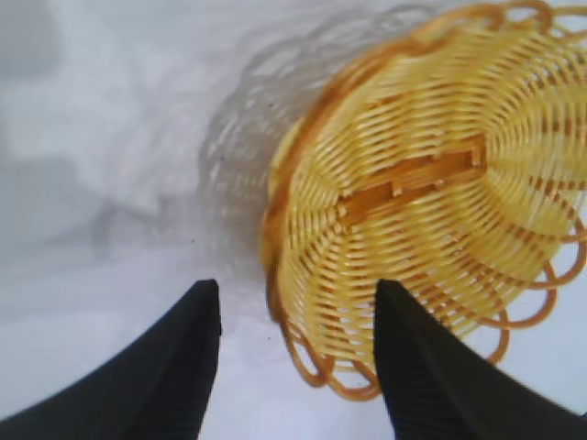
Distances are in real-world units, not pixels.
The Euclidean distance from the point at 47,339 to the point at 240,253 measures 66 mm.
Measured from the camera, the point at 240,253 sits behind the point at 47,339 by 27 mm.
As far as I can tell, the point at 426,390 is 83 mm from the camera.
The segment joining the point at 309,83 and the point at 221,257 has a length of 68 mm.
